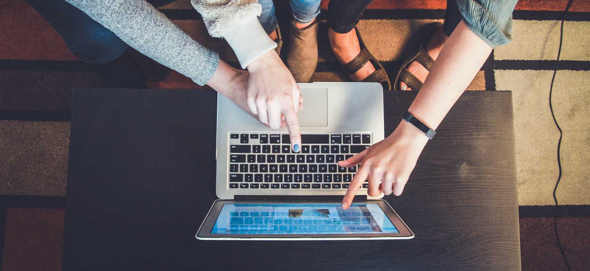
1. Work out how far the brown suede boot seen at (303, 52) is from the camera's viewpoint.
about 97.0 cm
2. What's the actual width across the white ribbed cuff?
about 7.3 cm
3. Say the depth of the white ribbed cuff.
about 59.8 cm
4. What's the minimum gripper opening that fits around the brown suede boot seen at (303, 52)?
about 7.9 cm
